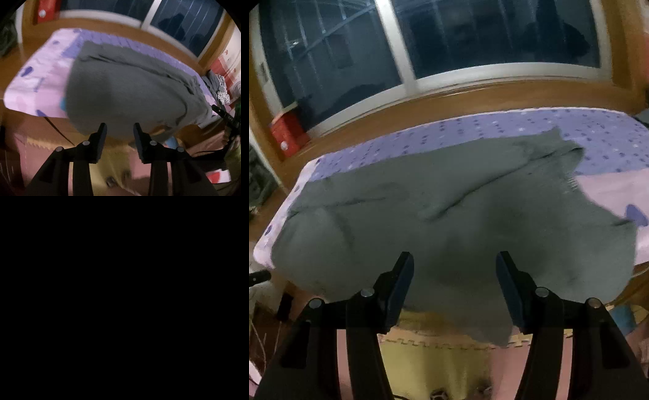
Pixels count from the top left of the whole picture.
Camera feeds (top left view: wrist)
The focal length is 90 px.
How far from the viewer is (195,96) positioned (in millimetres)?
299

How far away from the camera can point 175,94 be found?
244mm

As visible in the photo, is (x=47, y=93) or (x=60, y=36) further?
(x=60, y=36)

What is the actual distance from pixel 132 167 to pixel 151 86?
89.1 centimetres

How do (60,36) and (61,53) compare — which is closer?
(61,53)

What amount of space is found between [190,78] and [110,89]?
452 millimetres

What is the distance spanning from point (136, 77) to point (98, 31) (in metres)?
0.38

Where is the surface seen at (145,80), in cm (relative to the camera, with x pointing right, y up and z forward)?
(6.8, 5.6, 23.2)

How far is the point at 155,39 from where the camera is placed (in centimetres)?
44.2

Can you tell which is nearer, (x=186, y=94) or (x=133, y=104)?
(x=133, y=104)

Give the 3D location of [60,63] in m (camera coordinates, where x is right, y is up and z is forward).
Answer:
(-0.155, 0.099, 0.191)

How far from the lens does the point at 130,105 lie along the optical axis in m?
0.19

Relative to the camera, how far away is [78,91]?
16.4 cm

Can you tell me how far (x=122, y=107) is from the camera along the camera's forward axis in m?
0.19

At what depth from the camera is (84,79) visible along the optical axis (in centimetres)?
17.5

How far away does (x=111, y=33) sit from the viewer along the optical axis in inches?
15.80

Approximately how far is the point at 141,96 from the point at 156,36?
479mm
